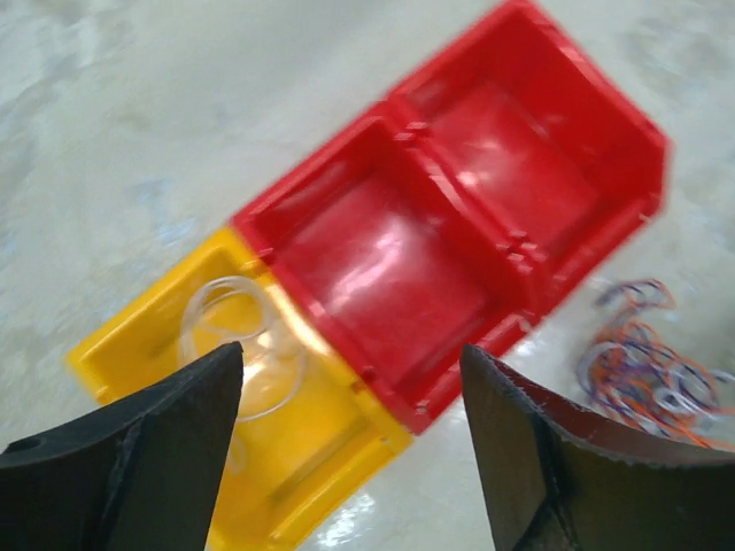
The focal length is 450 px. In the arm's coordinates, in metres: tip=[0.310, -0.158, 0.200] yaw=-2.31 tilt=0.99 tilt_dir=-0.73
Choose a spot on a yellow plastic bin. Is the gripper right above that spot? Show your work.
Yellow plastic bin: pixel (296, 462)
Spot straight below the gripper: (358, 349)
Gap right in the picture ≈ -0.046 m
Gap up in the picture ≈ -0.081 m
Picture right, in the arm's axes = (cos(yaw), sin(yaw)) = (cos(-2.31), sin(-2.31)) = (-0.674, -0.739)
Picture up, in the arm's axes = (-sin(yaw), cos(yaw)) = (0.739, -0.674)
Move = gap right × picture right + gap up × picture up = -0.046 × (-0.674, -0.739) + (-0.081) × (0.739, -0.674) = (-0.029, 0.089) m
New position = tip + move = (0.310, -0.158) + (-0.029, 0.089) = (0.281, -0.069) m
Distance to move = √((-0.029)² + 0.089²) = 0.094 m
Lined up (within 0.02 m)? 0.094 ≥ 0.02, so no
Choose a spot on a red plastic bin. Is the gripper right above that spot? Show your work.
Red plastic bin: pixel (445, 223)
Spot straight below the gripper: (358, 349)
Gap right in the picture ≈ 0.057 m
Gap up in the picture ≈ 0.086 m
Picture right, in the arm's axes = (cos(yaw), sin(yaw)) = (cos(-2.31), sin(-2.31)) = (-0.674, -0.739)
Picture up, in the arm's axes = (-sin(yaw), cos(yaw)) = (0.739, -0.674)
Move = gap right × picture right + gap up × picture up = 0.057 × (-0.674, -0.739) + 0.086 × (0.739, -0.674) = (0.025, -0.100) m
New position = tip + move = (0.310, -0.158) + (0.025, -0.100) = (0.335, -0.258) m
Distance to move = √(0.025² + (-0.100)²) = 0.103 m
Lined up (within 0.02 m)? 0.103 ≥ 0.02, so no
